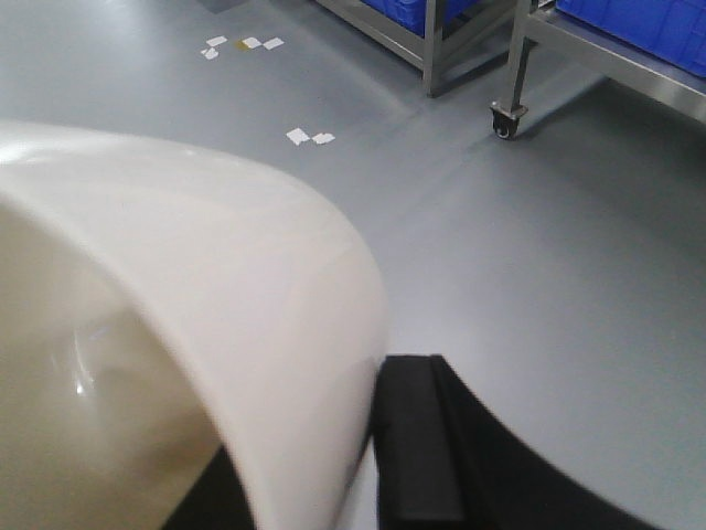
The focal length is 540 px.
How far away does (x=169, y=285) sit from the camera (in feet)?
0.327

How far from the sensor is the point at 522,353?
1143mm

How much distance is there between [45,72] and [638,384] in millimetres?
2044

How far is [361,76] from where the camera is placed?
1.777m

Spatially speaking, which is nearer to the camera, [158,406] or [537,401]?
[158,406]

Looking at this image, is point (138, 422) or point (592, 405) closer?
point (138, 422)

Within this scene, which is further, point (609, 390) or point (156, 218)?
point (609, 390)

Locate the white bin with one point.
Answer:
(199, 287)

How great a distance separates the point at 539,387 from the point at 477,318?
0.189 metres

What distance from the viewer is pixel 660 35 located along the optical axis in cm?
111.3

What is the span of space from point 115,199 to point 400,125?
5.098 ft

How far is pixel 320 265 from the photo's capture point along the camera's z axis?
0.132 metres

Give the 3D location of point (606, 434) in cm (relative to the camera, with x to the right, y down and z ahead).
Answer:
(46.9, 34.6, 103.2)

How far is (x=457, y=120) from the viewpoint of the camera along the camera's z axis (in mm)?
1605

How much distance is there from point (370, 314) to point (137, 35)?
2218 mm

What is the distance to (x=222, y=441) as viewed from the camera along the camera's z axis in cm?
17.2

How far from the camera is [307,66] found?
183.6 cm

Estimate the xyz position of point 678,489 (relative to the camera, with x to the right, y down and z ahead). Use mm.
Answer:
(566, 420, 966)
